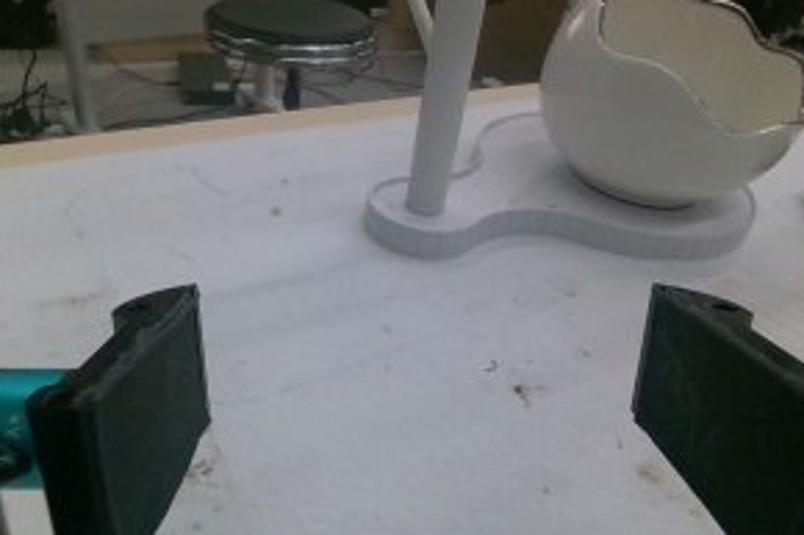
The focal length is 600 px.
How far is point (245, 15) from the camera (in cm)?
106.0
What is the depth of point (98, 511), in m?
0.068
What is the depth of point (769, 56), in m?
0.333
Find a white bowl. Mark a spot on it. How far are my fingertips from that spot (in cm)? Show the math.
Where the fingertips would meet: at (420, 356), depth ≈ 11.4 cm
White bowl: at (672, 98), depth ≈ 27.3 cm
Forward = object depth - fingertip depth = 27.3 - 11.4 = 15.9 cm
Right of the fingertips ≈ 12.9 cm
Down from the fingertips ≈ -10.7 cm
Total distance = sqrt(forward^2 + right^2 + down^2) = sqrt(15.9^2 + 12.9^2 + (-10.7)^2) = 23.1 cm
